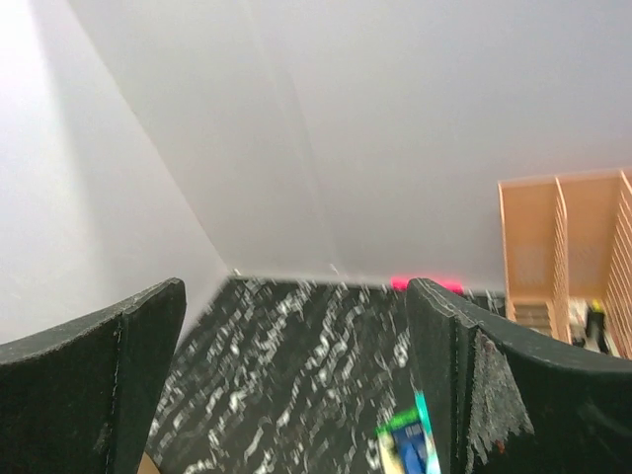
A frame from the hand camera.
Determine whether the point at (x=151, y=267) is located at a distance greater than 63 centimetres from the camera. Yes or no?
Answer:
yes
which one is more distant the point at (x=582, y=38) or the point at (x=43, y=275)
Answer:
point at (x=43, y=275)
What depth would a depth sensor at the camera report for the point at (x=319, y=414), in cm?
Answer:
71.0
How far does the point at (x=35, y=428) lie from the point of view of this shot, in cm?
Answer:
6.6
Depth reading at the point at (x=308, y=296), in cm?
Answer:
97.7
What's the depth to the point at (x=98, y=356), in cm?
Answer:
8.6
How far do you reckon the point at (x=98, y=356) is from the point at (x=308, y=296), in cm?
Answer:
89.9
